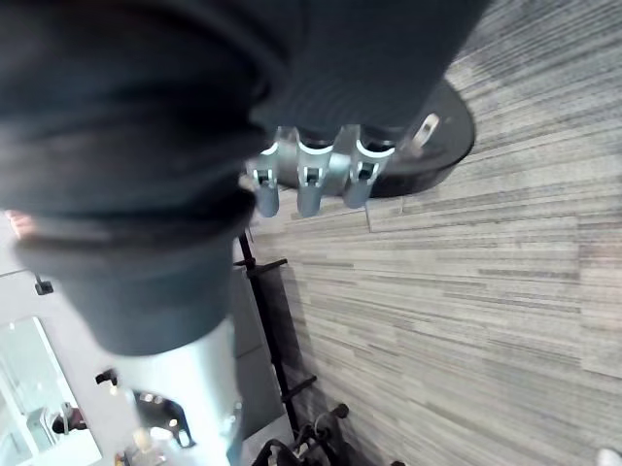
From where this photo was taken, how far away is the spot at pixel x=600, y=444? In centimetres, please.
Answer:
60.2 centimetres
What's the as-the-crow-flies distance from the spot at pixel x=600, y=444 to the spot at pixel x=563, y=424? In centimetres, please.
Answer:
7.1 centimetres
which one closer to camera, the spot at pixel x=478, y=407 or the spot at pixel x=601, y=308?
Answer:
the spot at pixel x=601, y=308
